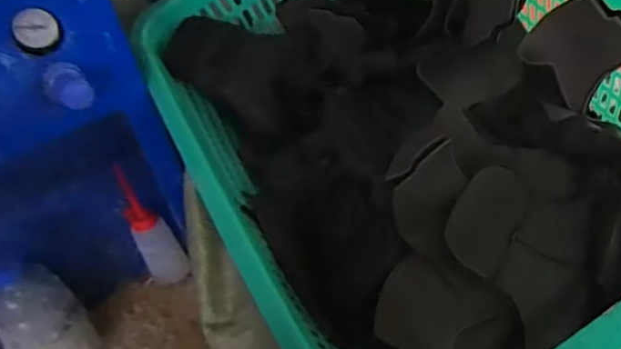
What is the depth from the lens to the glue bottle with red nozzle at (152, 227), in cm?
75.9
